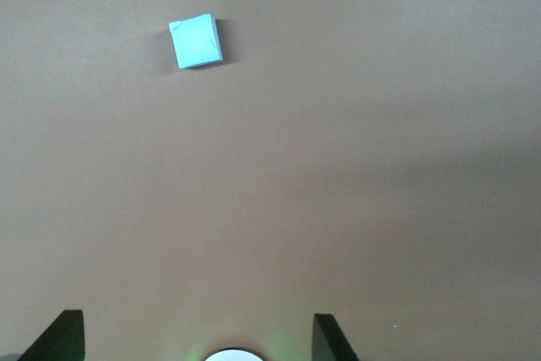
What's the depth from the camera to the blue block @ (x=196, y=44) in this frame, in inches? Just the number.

21.0

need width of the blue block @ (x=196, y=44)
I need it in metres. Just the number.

0.061

